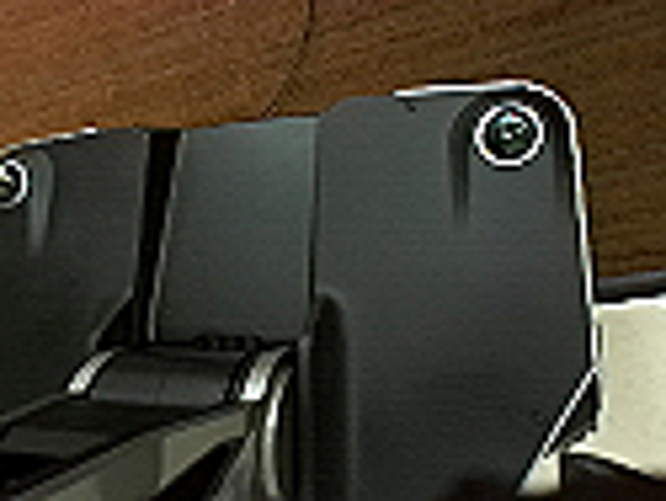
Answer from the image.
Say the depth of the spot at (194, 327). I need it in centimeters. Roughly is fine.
Estimated at 50 cm.
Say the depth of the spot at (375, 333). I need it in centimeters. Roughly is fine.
Estimated at 42 cm.
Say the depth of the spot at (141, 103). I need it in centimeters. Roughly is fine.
Estimated at 83 cm.
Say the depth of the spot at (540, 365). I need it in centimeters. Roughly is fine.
Estimated at 39 cm.
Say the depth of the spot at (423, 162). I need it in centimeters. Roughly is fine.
Estimated at 44 cm.
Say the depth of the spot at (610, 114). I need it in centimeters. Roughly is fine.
Estimated at 64 cm.
